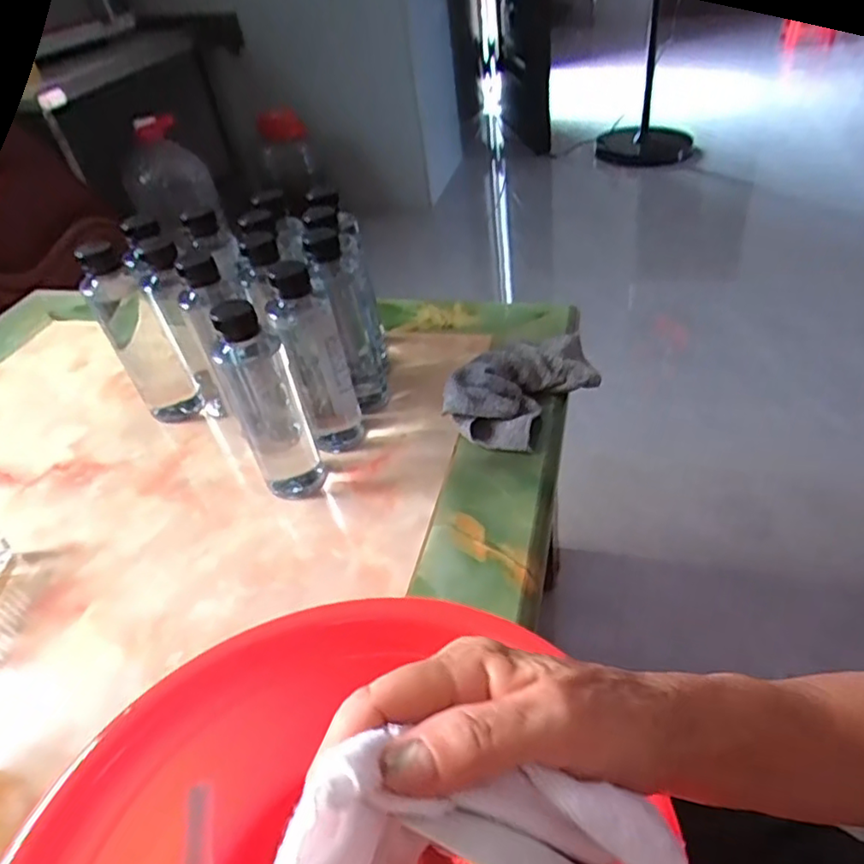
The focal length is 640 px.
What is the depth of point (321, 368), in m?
0.56
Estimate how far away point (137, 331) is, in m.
0.60
